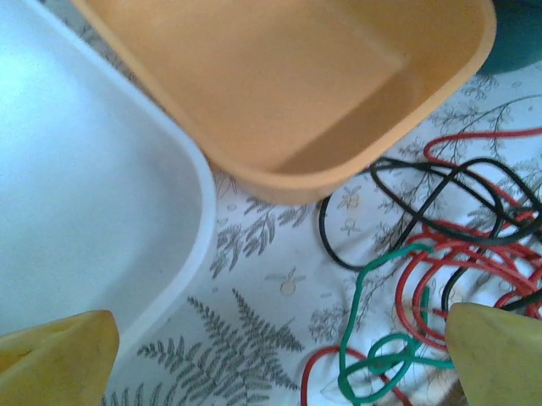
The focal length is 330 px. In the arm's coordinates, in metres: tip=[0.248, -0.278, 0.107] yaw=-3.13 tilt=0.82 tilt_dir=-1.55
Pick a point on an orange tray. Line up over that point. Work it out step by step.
Orange tray: at (292, 92)
Going straight down, the gripper lands at: (282, 326)
Offset right in the image ≈ 0.011 m
Offset up in the image ≈ 0.146 m
Image right, in the arm's axes = (cos(yaw), sin(yaw)) = (cos(-3.13), sin(-3.13)) = (-1.000, -0.012)
Image up, in the arm's axes = (-sin(yaw), cos(yaw)) = (0.012, -1.000)
Move = offset right × image right + offset up × image up = 0.011 × (-1.000, -0.012) + 0.146 × (0.012, -1.000) = (-0.009, -0.146) m
Target = tip + move = (0.248, -0.278) + (-0.009, -0.146) = (0.239, -0.424) m
Length of the move = √((-0.009)² + (-0.146)²) = 0.146 m
Lined up before moving (within 0.02 m)? 0.146 ≥ 0.02, so no
